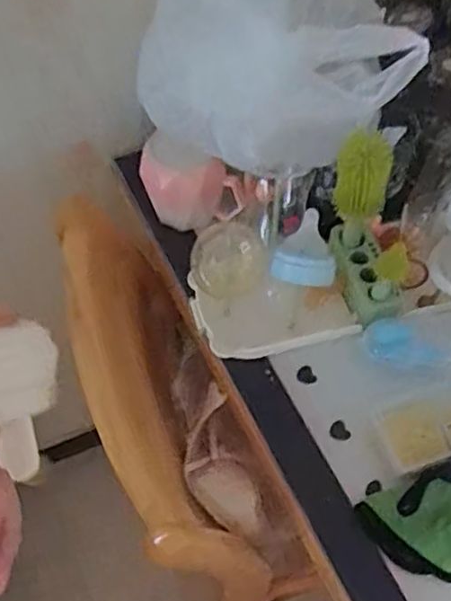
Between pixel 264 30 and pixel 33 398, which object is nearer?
pixel 33 398

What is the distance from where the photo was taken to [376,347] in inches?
26.11

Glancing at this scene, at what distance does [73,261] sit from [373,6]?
0.423m

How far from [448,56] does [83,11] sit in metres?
0.370

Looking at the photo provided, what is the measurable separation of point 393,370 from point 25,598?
1.003m

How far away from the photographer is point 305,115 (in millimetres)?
640

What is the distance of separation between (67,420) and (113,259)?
0.622m

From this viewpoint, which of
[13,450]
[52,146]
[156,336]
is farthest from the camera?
[156,336]

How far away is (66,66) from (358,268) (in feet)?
1.248

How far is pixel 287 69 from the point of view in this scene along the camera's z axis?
602 mm

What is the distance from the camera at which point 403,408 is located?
635 mm

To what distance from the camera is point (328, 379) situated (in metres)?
0.675

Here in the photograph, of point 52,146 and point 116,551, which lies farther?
point 116,551

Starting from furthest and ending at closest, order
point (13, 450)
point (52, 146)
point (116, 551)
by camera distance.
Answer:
point (116, 551) → point (52, 146) → point (13, 450)

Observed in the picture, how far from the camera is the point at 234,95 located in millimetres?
621

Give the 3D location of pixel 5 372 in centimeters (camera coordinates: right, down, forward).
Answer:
(-9.1, 3.1, 28.0)

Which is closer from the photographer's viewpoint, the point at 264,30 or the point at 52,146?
the point at 264,30

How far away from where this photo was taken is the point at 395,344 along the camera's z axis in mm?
656

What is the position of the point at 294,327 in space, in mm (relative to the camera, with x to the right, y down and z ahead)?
(73, 30, 700)

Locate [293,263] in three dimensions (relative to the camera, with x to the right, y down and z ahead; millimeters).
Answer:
(61, -31, 602)

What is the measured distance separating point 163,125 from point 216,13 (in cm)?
12.6

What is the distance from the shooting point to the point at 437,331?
0.685 meters

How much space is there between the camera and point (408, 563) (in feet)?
1.853
